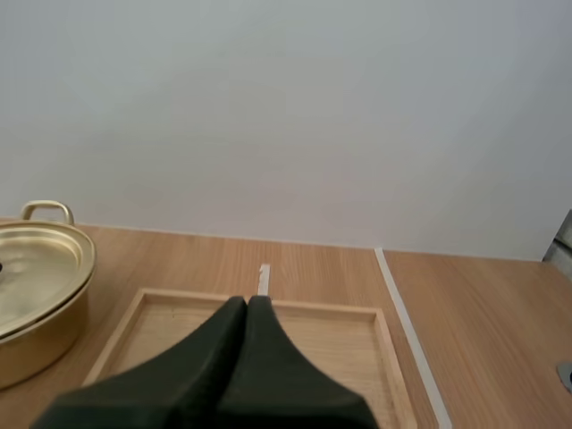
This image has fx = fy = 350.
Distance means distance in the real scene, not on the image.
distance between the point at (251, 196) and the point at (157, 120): 6 inches
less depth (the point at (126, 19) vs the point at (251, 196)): the point at (126, 19)
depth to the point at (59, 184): 19 inches
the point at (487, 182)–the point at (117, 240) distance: 20 inches
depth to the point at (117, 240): 19 inches
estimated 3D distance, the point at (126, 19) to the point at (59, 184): 10 inches
